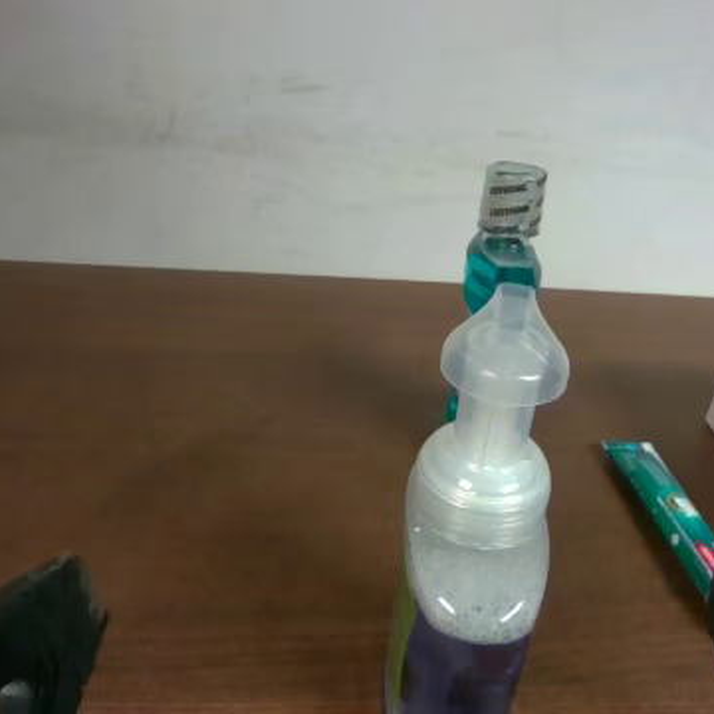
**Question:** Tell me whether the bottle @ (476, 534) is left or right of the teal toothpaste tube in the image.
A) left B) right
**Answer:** A

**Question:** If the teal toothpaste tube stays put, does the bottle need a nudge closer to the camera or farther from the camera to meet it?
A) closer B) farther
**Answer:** B

